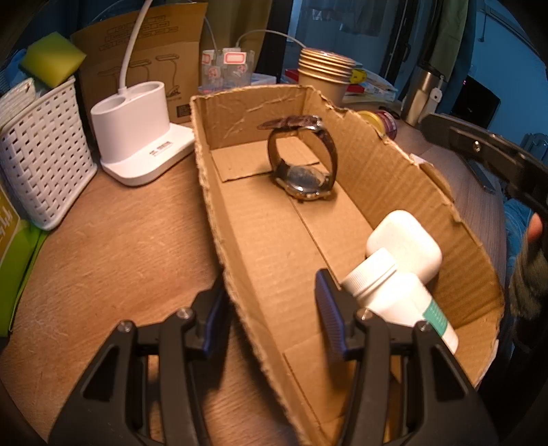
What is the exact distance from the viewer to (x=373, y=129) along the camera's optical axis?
0.453ft

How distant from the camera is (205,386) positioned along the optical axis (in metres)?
0.084

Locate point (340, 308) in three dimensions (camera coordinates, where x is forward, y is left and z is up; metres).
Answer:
(0.081, -0.029, -0.037)

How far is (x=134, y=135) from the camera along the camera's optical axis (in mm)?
164

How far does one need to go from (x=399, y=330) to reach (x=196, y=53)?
0.315m

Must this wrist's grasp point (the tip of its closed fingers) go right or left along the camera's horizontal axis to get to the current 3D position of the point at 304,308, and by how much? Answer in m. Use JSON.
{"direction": "right", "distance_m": 0.020}

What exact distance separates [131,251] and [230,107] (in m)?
0.154

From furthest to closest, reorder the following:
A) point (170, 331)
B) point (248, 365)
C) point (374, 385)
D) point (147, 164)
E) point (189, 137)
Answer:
point (189, 137)
point (147, 164)
point (248, 365)
point (170, 331)
point (374, 385)

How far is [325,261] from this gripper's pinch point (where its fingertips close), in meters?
0.039

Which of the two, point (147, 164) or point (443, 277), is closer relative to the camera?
point (443, 277)

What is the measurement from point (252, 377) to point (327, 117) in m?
0.215

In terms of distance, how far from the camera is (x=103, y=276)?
109mm

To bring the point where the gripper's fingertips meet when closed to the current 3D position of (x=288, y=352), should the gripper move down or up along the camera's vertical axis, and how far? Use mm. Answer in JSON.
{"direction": "down", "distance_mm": 38}

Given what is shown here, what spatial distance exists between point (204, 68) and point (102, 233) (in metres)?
0.203

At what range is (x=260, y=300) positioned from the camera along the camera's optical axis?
11.9 centimetres

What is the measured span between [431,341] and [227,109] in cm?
22.4

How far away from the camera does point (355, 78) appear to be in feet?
1.234

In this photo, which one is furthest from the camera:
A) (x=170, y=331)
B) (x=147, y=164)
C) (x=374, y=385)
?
(x=147, y=164)

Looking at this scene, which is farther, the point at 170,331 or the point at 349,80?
the point at 349,80

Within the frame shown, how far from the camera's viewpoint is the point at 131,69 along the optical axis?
0.153 meters

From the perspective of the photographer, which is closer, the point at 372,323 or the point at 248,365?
the point at 372,323

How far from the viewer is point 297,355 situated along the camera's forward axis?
0.100m

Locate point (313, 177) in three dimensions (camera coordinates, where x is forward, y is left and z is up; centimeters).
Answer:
(17.6, -3.6, 3.9)

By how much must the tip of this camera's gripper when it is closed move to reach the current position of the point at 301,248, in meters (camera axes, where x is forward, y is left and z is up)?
(0.015, -0.021, 0.016)

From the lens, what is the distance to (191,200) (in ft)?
0.533

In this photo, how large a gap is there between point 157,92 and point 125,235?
0.147 metres

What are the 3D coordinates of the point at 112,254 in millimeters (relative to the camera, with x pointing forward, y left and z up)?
(121, 118, -24)
